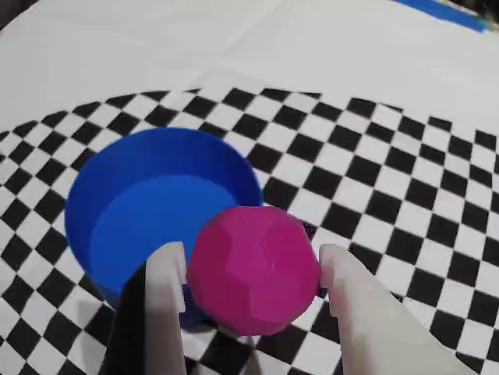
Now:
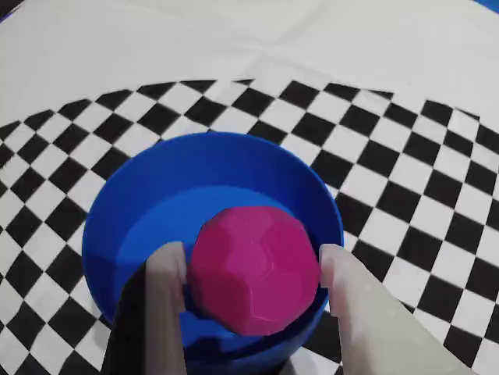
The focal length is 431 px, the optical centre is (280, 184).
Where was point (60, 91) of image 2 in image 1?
[41, 104]
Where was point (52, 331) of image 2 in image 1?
[40, 296]
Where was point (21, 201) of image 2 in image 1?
[13, 194]
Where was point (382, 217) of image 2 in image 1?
[307, 195]
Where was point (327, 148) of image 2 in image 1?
[261, 142]
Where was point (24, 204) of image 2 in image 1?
[16, 196]
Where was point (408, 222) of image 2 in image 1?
[330, 199]
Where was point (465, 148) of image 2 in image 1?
[385, 136]
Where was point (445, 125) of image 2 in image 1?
[368, 118]
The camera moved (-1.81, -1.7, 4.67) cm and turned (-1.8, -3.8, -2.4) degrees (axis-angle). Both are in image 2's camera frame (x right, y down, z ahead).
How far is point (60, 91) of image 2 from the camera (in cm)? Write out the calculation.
In image 1: (41, 104)
Lens distortion: too large to triangulate
Depth: about 25.9 cm
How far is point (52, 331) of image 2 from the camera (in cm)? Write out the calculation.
In image 1: (40, 296)
Lens distortion: too large to triangulate
Depth: about 16.3 cm
